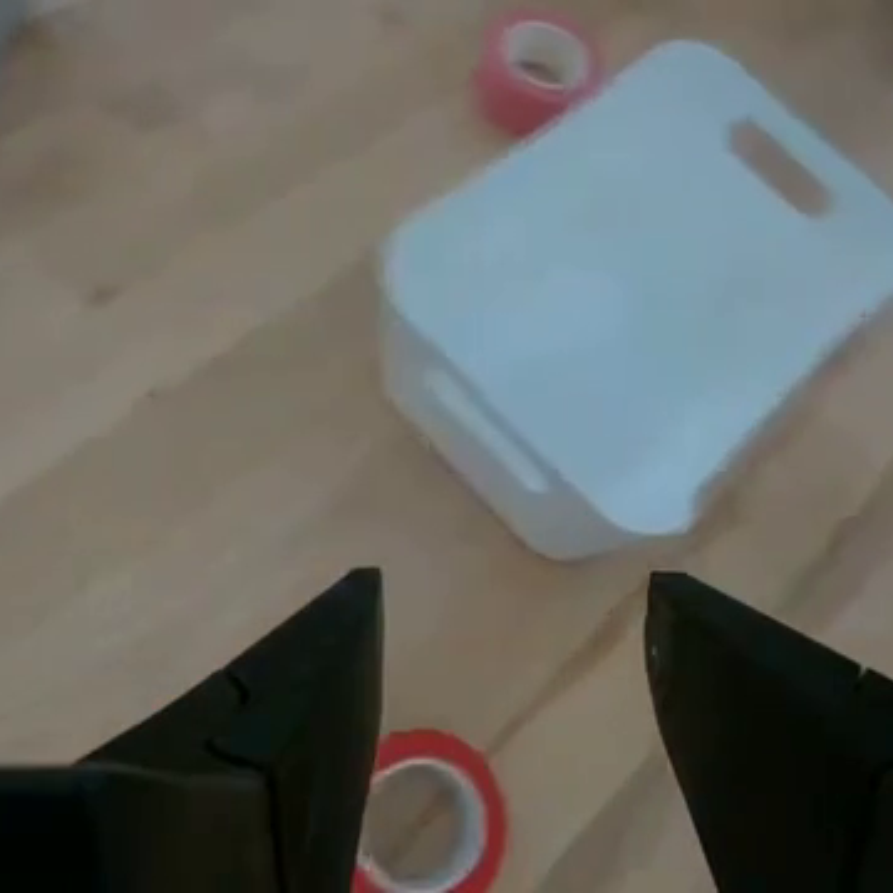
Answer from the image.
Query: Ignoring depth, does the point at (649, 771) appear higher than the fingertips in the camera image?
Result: No.
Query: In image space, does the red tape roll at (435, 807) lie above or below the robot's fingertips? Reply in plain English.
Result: The red tape roll at (435, 807) appears below the robot's fingertips in the picture.
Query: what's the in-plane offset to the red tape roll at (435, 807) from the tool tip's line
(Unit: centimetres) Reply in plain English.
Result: Getting the TCP in line with the red tape roll at (435, 807) takes 1.1cm left and 16.1cm down.
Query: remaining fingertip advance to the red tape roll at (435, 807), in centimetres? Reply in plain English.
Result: Along the tool axis, the red tape roll at (435, 807) sits beyond the tool tip by 13.0cm.
